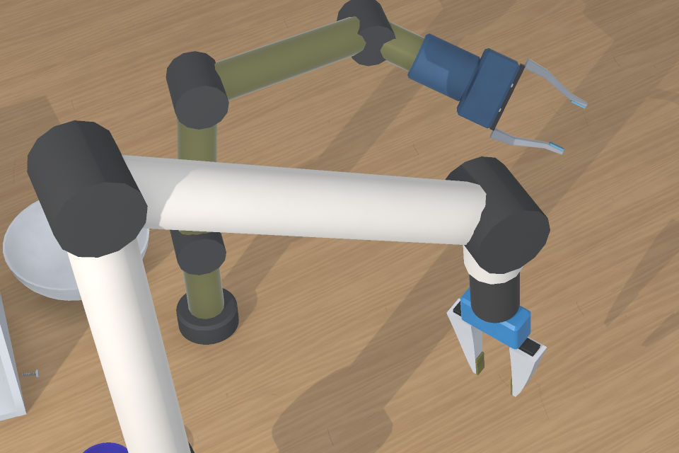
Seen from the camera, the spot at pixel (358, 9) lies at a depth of 5.6 feet.
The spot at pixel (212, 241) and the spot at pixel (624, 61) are 2.8 feet apart.
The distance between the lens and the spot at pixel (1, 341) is 5.3 feet.
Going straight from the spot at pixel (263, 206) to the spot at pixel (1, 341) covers 2.0 feet.
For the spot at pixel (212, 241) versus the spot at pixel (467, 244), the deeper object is the spot at pixel (212, 241).
